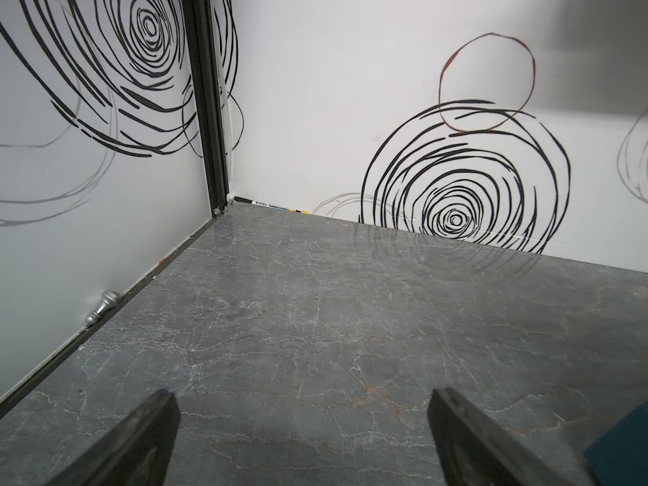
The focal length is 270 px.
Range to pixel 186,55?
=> About 0.399 m from the camera.
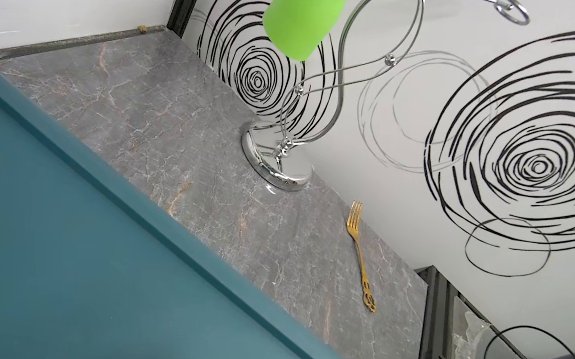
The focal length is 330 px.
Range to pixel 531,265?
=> About 0.699 m from the camera.
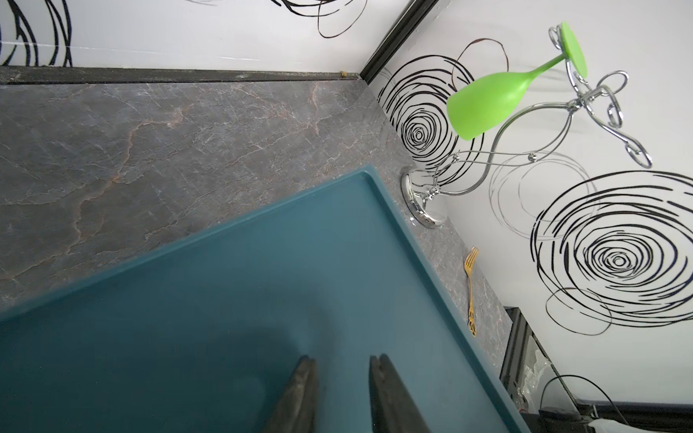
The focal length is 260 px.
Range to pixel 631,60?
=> About 0.467 m from the camera.
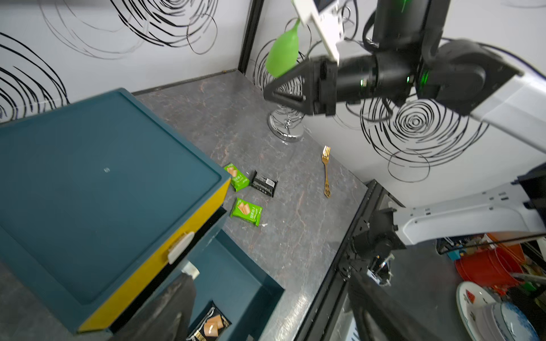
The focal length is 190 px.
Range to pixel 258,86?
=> About 0.896 m from the camera.
